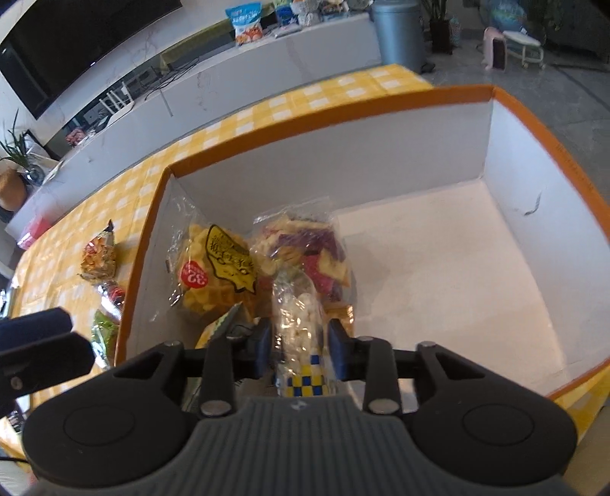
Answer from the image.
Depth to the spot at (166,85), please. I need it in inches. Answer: 47.9
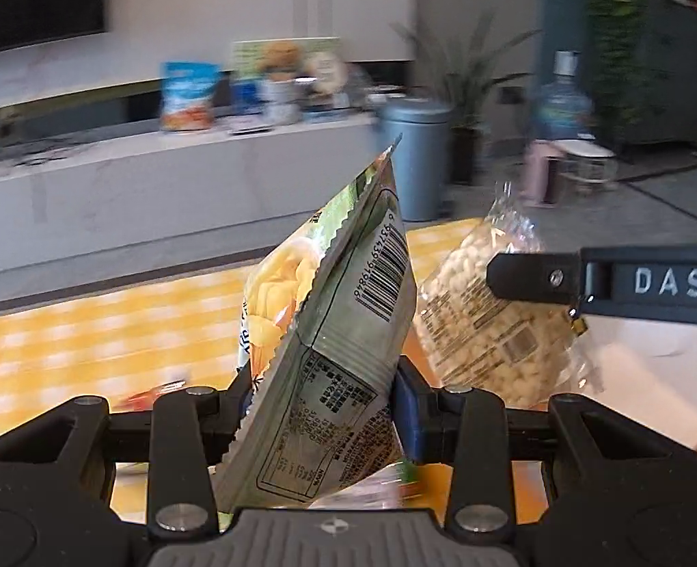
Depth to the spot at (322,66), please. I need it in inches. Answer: 67.6
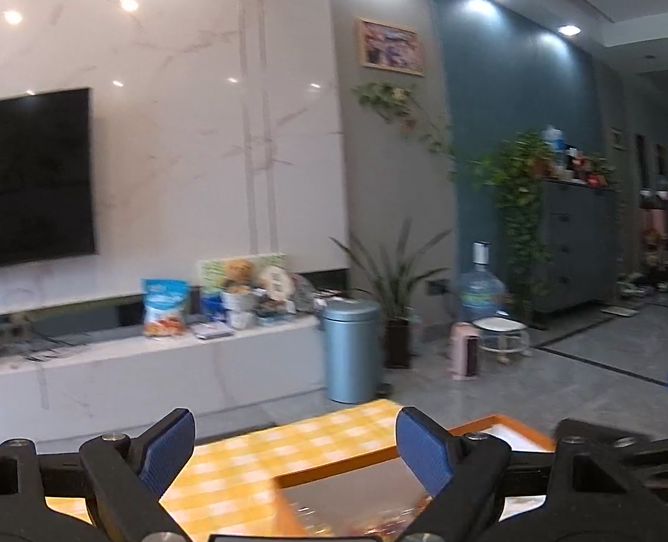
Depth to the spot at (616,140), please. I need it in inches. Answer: 135.6
